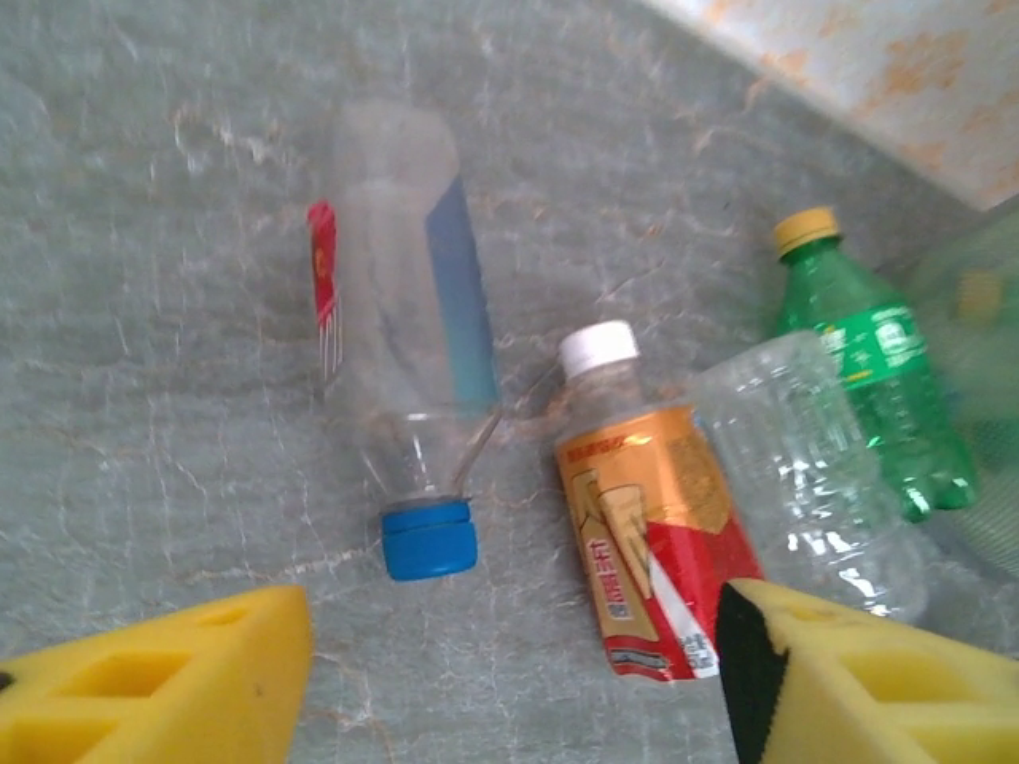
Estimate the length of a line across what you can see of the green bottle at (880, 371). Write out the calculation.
Actual size ≈ 16.2 cm
Opposite edges: (779, 222), (970, 504)
Apparent size = √((970 - 779)² + (504 - 222)²) = 341 px
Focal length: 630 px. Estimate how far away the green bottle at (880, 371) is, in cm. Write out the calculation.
Depth = focal length · actual size / apparent size = 630 · 16.2 / 341 = 29.9 cm
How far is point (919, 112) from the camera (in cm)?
45.9
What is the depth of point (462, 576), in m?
0.236
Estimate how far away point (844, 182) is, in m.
0.416
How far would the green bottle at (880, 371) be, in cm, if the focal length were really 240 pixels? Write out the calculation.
Depth = focal length · actual size / apparent size = 240 · 16.2 / 341 = 11.4 cm
